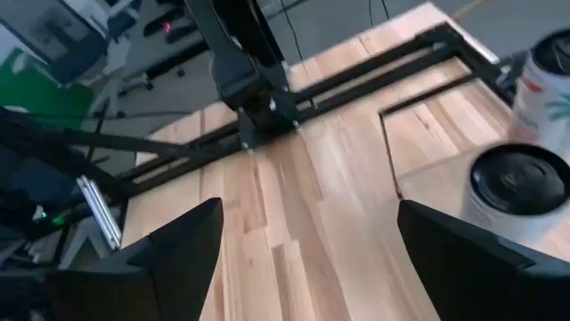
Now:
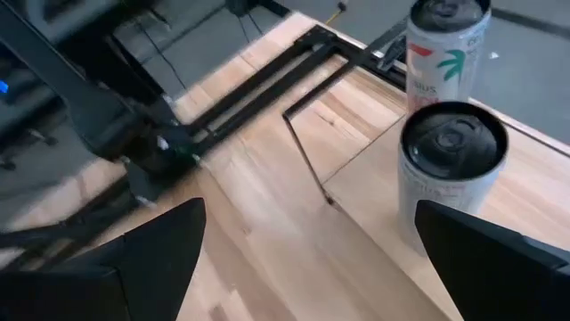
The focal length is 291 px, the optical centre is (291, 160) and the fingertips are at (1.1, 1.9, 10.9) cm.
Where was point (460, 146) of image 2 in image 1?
[524, 186]
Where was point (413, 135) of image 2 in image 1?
[484, 165]
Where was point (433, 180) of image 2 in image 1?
[486, 206]
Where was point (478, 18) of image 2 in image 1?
out of view
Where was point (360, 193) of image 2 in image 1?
[430, 196]
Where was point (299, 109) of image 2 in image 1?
[398, 109]
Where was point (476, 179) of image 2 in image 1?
[523, 218]
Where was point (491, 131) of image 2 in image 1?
[561, 182]
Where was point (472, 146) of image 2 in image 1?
[536, 190]
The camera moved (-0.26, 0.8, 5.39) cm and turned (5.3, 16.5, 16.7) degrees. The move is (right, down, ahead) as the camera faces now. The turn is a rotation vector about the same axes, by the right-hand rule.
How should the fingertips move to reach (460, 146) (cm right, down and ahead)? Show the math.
In image 1: (524, 186)
Lens distortion: small
Without the rotation = (524, 186) rotated by (-5.3, -16.5, -16.7) degrees = (412, 160)
Parallax in x = 412 - 460 = -48 px
Pixels from centre = 412 - 291 = 121 px
Depth = (focal length * move right - pixels from centre * move ahead) / parallax = (291 * (-0.26) - 121 * 5.39) / (-48) = (-75.66 - 652.19) / (-48) = -727.85 / (-48) = 15.2 cm
Right of the camera = (x - centre x) * depth / focal length = (460 - 291) * 15.2 / 291 = 8.8 cm
Down from the camera = (y - centre y) * depth / focal length = (146 - 160) * 15.2 / 291 = -0.7 cm
Offset = (right, down, depth) - fingertips = (8.8, -0.7, 15.2) - (1.1, 1.9, 10.9) = (7.7, -2.6, 4.3) cm
Would the fingertips close on that exact spot? no
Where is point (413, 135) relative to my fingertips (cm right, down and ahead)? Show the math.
In image 1: (484, 165)
Lens distortion: small
Without the rotation = (484, 165) rotated by (-5.3, -16.5, -16.7) degrees = (379, 152)
Parallax in x = 379 - 413 = -34 px
Pixels from centre = 379 - 291 = 88 px
Depth = (focal length * move right - pixels from centre * move ahead) / parallax = (291 * (-0.26) - 88 * 5.39) / (-34) = (-75.66 - 474.32) / (-34) = -549.98 / (-34) = 16.2 cm
Right of the camera = (x - centre x) * depth / focal length = (413 - 291) * 16.2 / 291 = 6.8 cm
Down from the camera = (y - centre y) * depth / focal length = (135 - 160) * 16.2 / 291 = -1.4 cm
Offset = (right, down, depth) - fingertips = (6.8, -1.4, 16.2) - (1.1, 1.9, 10.9) = (5.7, -3.3, 5.3) cm
Would the fingertips close on that exact spot? no
